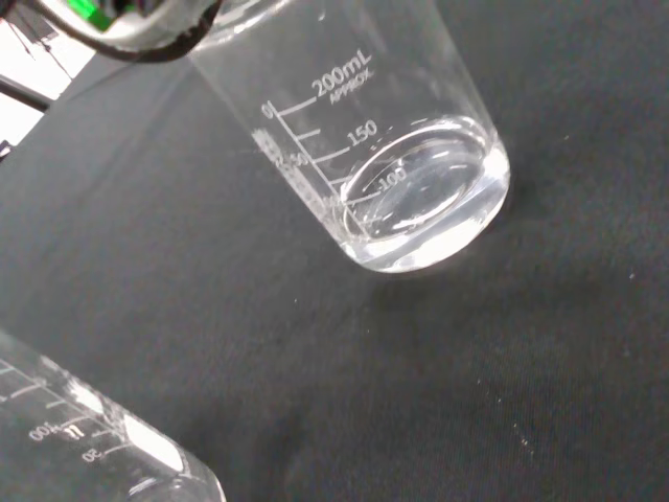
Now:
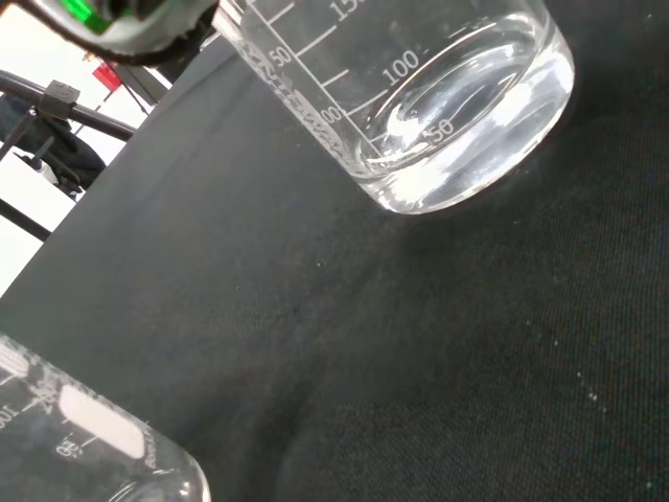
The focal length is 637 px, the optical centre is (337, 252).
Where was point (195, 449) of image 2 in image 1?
[203, 455]
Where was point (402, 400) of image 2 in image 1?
[385, 431]
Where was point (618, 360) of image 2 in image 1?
[540, 418]
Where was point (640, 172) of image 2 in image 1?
[555, 274]
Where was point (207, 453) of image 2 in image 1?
[212, 460]
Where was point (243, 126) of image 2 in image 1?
[188, 132]
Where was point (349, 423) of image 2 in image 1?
[342, 445]
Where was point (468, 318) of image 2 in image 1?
[433, 371]
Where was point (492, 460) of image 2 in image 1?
[457, 482]
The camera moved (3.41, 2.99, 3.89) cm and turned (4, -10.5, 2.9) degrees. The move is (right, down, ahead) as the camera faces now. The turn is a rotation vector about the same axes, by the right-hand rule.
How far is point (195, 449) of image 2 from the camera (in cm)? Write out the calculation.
Same point in image 1: (203, 455)
Lens distortion: small
Corrected for the turn = (203, 455) rotated by (-4, 10.5, -2.9) degrees = (331, 504)
Parallax in x = 331 - 195 = 136 px
Pixels from centre = 331 - 337 = -6 px
Depth = (focal length * move right - pixels from centre * move ahead) / parallax = (637 * 3.41 - (-6) * 3.89) / 136 = (2172.17 - (-23.34)) / 136 = 2195.51 / 136 = 16.1 cm
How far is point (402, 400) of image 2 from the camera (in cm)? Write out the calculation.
Same point in image 1: (385, 431)
Lens distortion: small
Corrected for the turn = (385, 431) rotated by (-4, 10.5, -2.9) degrees = (519, 481)
Parallax in x = 519 - 402 = 117 px
Pixels from centre = 519 - 337 = 182 px
Depth = (focal length * move right - pixels from centre * move ahead) / parallax = (637 * 3.41 - 182 * 3.89) / 117 = (2172.17 - 707.98) / 117 = 1464.19 / 117 = 12.5 cm
